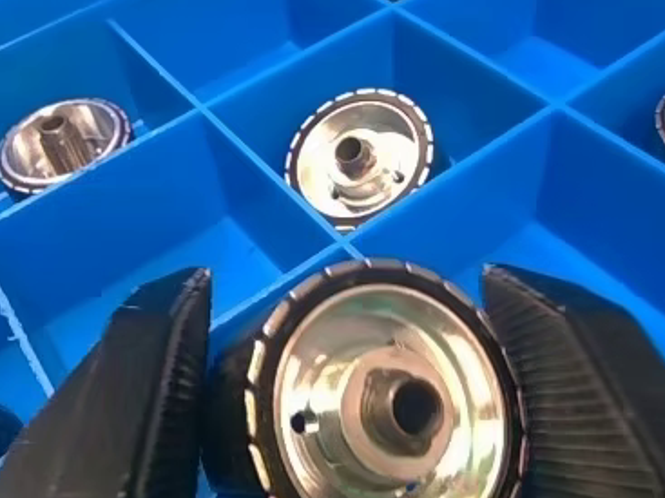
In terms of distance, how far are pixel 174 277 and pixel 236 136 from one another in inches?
2.62

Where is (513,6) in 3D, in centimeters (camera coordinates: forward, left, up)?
(21.0, -5.2, 7.1)

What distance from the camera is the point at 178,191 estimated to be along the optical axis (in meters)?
0.168

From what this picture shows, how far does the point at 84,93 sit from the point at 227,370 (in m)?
0.126

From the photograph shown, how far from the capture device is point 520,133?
15.2cm

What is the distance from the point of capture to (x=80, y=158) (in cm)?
17.3

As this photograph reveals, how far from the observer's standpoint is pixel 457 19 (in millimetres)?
199

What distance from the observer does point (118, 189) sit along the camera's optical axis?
15.7cm

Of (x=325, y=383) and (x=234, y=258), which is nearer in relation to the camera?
(x=325, y=383)

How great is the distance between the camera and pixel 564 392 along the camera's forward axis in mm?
82

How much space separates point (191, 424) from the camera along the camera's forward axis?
0.084m

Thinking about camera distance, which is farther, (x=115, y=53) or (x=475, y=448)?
(x=115, y=53)

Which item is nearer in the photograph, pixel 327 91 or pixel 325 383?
pixel 325 383

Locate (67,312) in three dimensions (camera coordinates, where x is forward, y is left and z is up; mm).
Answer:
(167, 63, -15)

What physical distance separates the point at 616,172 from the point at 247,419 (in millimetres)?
104

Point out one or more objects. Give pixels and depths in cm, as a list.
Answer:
- roller (370,444): 8.4 cm

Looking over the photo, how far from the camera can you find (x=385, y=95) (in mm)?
167

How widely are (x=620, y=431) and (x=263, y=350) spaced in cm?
3.9
